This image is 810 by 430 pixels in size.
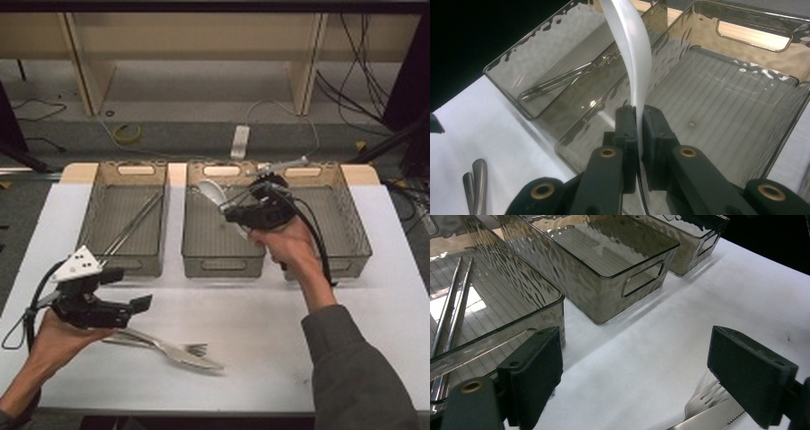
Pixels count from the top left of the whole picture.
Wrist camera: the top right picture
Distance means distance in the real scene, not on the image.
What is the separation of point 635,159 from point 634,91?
3.4 cm

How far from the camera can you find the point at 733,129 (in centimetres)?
23.0

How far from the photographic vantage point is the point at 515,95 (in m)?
0.336

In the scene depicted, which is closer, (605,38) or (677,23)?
(677,23)

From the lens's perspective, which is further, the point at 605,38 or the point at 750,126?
the point at 605,38

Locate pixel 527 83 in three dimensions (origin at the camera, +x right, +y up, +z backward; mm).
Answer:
(-164, 43, -349)

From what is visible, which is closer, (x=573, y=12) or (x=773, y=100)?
(x=773, y=100)

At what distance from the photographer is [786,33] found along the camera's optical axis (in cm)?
21.9

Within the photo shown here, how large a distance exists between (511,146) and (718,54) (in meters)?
0.344

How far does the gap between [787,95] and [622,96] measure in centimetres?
20.3

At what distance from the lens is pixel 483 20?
523 millimetres

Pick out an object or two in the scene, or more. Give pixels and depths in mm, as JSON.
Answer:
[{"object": "spoon", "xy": [633, 57], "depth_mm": 92}]

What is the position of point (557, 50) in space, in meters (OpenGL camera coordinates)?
(-0.116, 0.107, -0.366)

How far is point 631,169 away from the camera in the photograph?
7.6cm

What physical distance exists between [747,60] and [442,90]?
0.682 metres

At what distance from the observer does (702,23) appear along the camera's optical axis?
0.914 ft

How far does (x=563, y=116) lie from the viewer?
0.241 metres

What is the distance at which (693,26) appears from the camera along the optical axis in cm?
28.6
